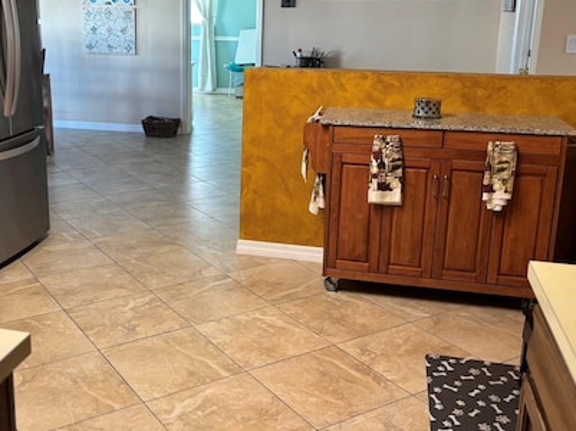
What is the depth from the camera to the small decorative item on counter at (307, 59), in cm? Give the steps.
Edges: (293, 56), (326, 56)
True size parallel to the image plane: about 32.4 cm
Size in the image = 326 - 293 = 33 px
Focal length: about 660 px
Depth = focal length * true size / size in the image = 660 * 32.4 / 33 = 648.0 cm
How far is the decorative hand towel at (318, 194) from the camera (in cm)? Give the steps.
Edges: (317, 173), (316, 215)
True size parallel to the image plane: about 21.0 cm
Size in the image = sqrt((317 - 316)^2 + (215 - 173)^2) = 42 px
Depth = focal length * true size / size in the image = 660 * 21.0 / 42 = 330.0 cm
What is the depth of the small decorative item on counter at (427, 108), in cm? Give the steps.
Edges: (413, 109), (441, 109)
True size parallel to the image plane: about 13.6 cm
Size in the image = 441 - 413 = 28 px
Depth = focal length * true size / size in the image = 660 * 13.6 / 28 = 320.6 cm
